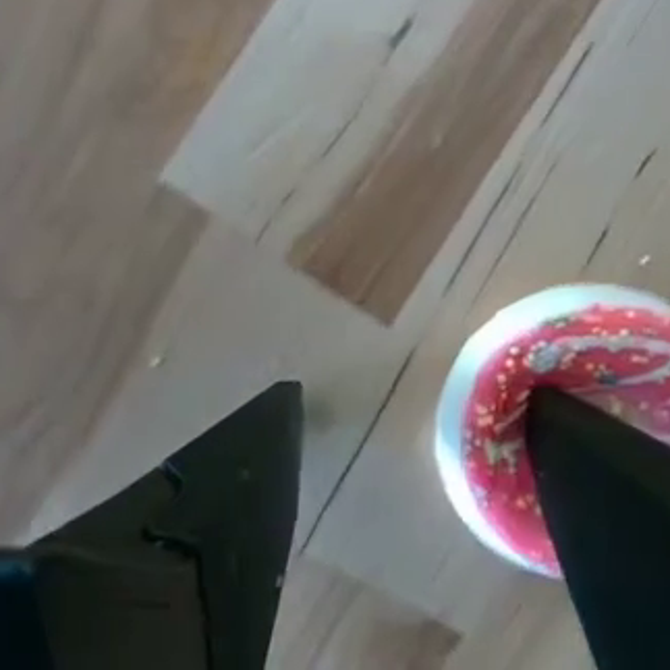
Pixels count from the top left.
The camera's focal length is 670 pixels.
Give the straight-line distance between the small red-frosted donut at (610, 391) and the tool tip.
I'd put it at 0.03 meters.
